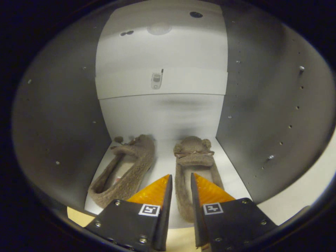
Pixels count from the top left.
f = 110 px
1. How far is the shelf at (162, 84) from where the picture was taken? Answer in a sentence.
It's 257 millimetres away.
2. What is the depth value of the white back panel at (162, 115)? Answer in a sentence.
That's 300 millimetres.
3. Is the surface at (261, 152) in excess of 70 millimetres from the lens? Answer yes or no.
Yes
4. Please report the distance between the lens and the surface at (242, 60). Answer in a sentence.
That's 164 millimetres.
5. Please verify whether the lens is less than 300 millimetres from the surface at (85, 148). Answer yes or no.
Yes
